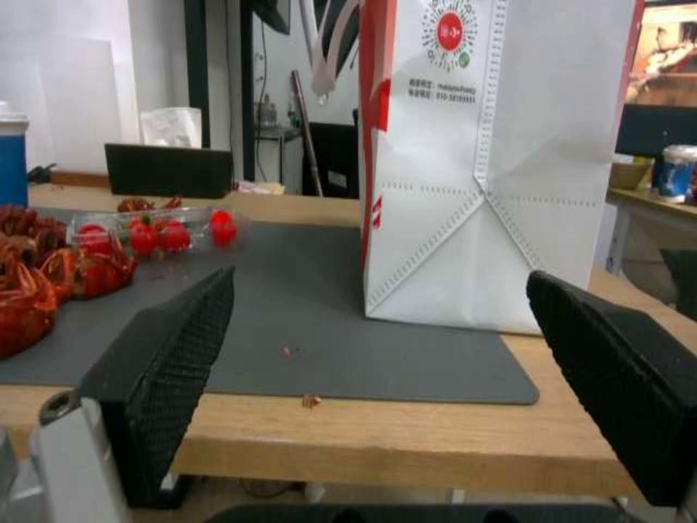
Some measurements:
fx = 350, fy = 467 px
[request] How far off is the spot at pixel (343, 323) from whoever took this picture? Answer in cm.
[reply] 32.2 centimeters.
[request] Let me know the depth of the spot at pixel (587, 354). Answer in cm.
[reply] 9.1 centimeters.
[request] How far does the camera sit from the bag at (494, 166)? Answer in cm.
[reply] 29.3 centimeters.
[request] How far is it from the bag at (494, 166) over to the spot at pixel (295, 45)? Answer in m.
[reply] 2.678 meters.
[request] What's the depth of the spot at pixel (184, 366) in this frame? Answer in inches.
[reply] 3.4 inches.
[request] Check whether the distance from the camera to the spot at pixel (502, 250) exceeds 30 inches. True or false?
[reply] False.
